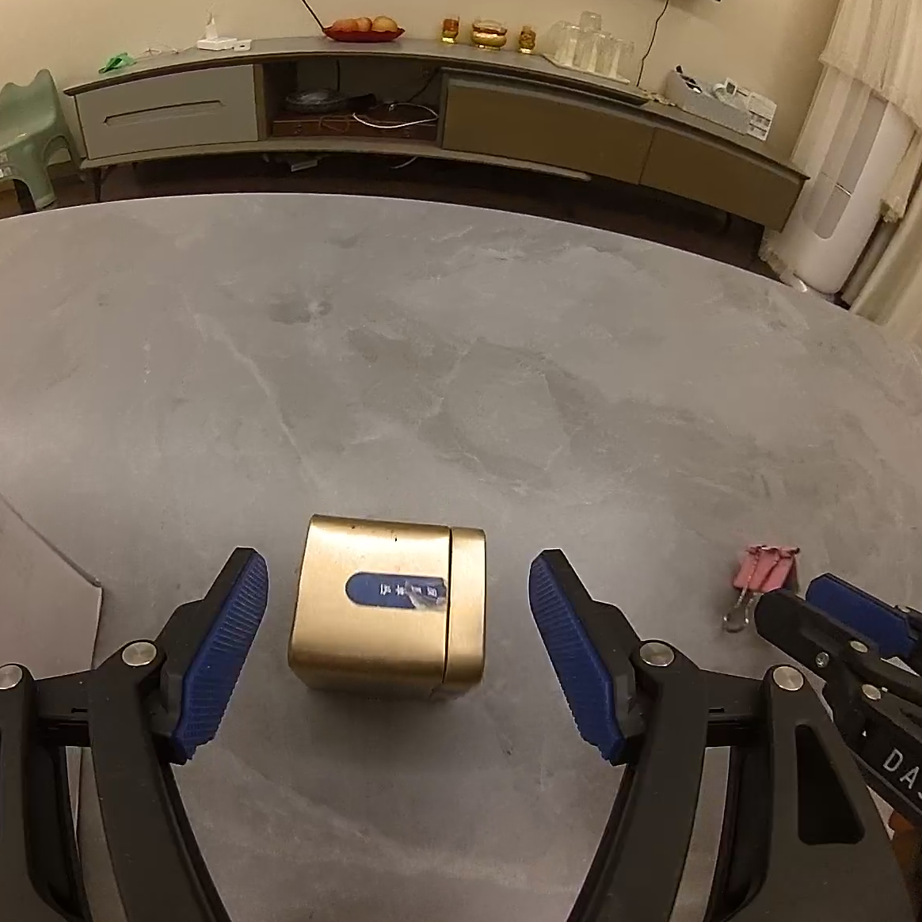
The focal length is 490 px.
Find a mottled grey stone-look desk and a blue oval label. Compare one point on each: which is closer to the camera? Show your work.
Mottled grey stone-look desk: pixel (477, 367), depth ≈ 24.4 cm
Blue oval label: pixel (389, 597), depth ≈ 12.2 cm
Compare the depths: 12.2 < 24.4
Closer to the camera: blue oval label
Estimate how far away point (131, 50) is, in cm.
108.8
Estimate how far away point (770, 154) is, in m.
0.993
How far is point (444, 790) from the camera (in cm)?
12.7
